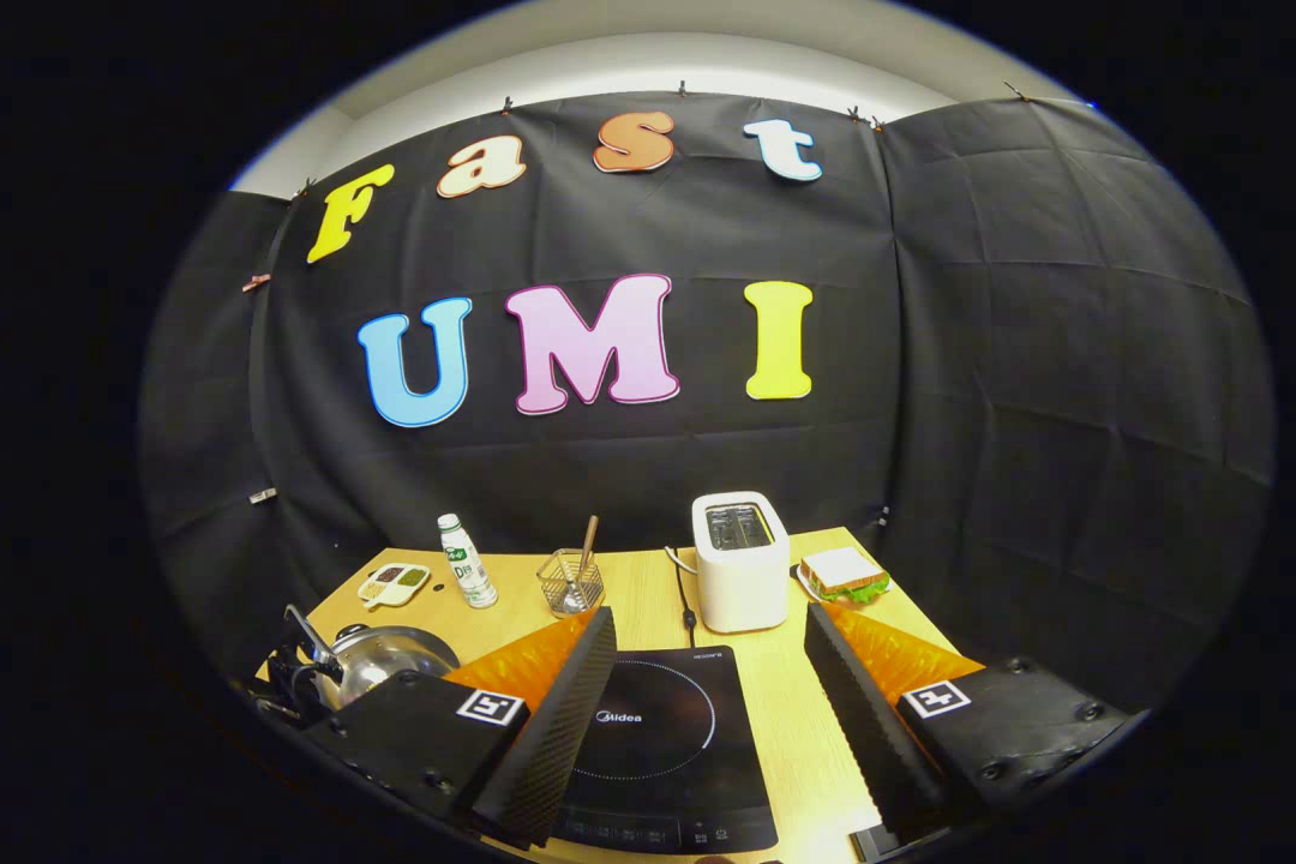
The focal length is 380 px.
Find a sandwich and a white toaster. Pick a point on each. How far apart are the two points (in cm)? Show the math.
Sandwich: pixel (844, 577), depth ≈ 54.5 cm
White toaster: pixel (737, 529), depth ≈ 54.8 cm
Offset in the image plane ≈ 19.8 cm
Depth offset = 54.8 - 54.5 = 0.3 cm
Total distance = sqrt(offset in the image plane^2 + depth offset^2) = sqrt(19.8^2 + 0.3^2) = 19.8 cm
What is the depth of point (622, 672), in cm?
38.5
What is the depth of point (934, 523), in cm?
89.5
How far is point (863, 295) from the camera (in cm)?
87.6
